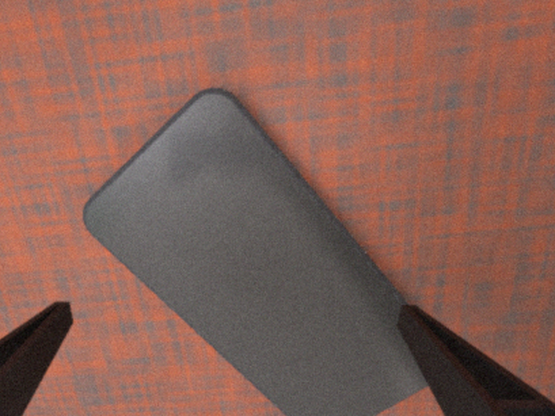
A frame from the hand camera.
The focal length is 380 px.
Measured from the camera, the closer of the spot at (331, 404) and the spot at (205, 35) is the spot at (205, 35).
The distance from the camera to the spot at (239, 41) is thirteen centimetres.
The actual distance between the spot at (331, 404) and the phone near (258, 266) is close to eight centimetres.
